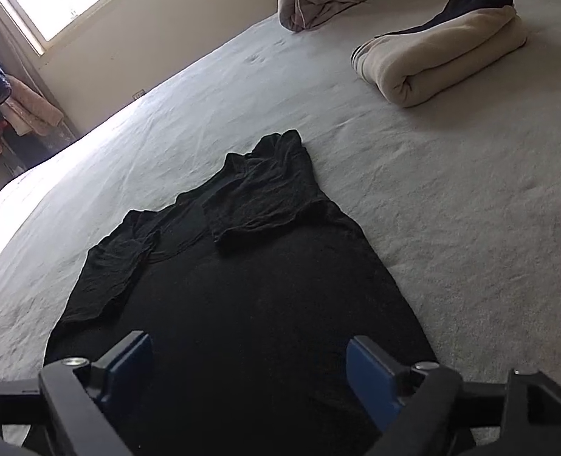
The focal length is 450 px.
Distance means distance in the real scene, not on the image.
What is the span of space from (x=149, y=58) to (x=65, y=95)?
58.5 centimetres

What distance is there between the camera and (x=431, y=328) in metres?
0.243

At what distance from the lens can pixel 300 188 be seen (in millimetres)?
435

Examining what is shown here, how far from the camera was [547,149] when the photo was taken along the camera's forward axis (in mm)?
295

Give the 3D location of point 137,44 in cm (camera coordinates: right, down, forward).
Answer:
(-82.4, -108.1, 240.1)

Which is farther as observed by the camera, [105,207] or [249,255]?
[105,207]

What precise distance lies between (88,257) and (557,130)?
57.5cm

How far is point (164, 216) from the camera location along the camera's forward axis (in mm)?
577

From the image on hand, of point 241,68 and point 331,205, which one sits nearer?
point 331,205

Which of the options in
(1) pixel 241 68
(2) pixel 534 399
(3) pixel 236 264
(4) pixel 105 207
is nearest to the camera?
(2) pixel 534 399

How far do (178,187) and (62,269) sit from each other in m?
0.231

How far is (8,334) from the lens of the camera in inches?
22.51

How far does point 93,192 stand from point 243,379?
0.731 meters

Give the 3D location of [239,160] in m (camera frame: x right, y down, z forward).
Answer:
(-0.051, -0.086, 0.569)

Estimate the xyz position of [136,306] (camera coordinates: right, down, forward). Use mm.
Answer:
(-146, 80, 438)

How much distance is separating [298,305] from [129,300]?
0.727ft

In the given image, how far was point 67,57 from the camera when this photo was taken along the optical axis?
238.1cm

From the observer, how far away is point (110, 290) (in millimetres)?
489

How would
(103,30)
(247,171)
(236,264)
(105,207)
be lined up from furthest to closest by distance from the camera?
(103,30) → (105,207) → (247,171) → (236,264)

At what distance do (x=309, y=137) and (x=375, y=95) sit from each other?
98mm

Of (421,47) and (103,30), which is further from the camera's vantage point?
(103,30)

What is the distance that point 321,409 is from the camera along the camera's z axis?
23.7 centimetres

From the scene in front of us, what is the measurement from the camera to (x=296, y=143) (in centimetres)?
49.4
